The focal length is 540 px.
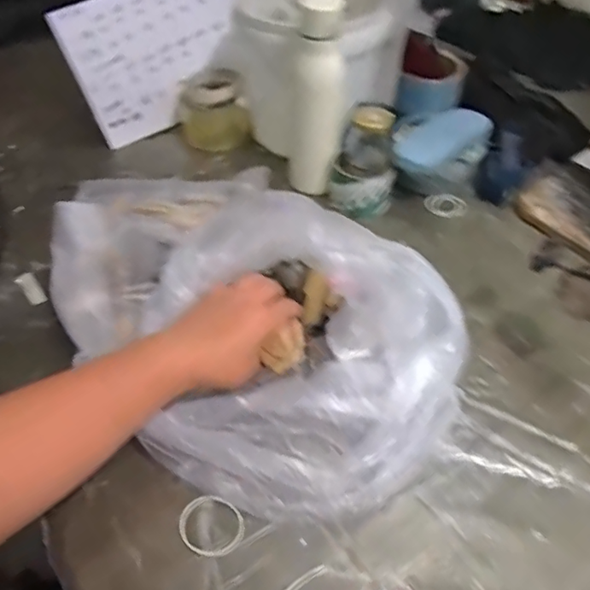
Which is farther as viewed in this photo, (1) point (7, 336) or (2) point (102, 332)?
(1) point (7, 336)

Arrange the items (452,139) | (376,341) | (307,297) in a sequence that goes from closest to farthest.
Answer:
(376,341) < (307,297) < (452,139)

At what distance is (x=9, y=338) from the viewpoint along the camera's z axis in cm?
56.5

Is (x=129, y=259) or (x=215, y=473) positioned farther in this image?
(x=129, y=259)

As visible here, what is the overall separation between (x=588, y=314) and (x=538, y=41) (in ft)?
2.854

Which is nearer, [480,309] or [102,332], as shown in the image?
[102,332]

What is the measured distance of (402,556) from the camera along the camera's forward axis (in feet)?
1.414

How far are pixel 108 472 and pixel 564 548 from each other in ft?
1.250

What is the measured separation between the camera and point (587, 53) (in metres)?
1.111

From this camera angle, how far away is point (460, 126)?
699mm

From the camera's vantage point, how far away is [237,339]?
18.38 inches

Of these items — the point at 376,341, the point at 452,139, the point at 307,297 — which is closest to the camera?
the point at 376,341

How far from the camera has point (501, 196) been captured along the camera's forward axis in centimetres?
72.3

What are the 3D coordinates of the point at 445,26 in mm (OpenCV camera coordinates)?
(297, -530, 1073)

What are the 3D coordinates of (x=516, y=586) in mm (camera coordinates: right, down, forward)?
(167, 220, 411)

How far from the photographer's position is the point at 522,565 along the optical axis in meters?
0.421

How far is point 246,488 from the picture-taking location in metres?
0.446

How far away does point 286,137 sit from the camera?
73.7cm

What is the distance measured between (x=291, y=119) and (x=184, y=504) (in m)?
0.485

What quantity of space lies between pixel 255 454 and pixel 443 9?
3.100ft

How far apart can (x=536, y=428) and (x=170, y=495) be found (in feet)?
1.105

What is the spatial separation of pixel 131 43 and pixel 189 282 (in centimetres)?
48.2

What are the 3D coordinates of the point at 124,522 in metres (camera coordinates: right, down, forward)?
(-0.139, 0.186, 0.439)
